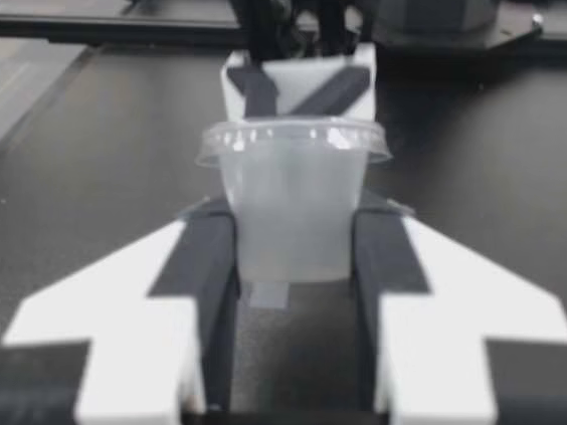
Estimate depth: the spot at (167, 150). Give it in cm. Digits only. 45.5
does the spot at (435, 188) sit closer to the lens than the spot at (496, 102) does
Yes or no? Yes
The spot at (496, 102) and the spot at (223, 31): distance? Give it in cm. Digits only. 26.4
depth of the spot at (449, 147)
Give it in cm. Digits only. 46.0
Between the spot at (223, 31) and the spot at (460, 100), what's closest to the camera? spot at (460, 100)
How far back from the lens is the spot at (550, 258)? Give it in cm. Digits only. 35.5
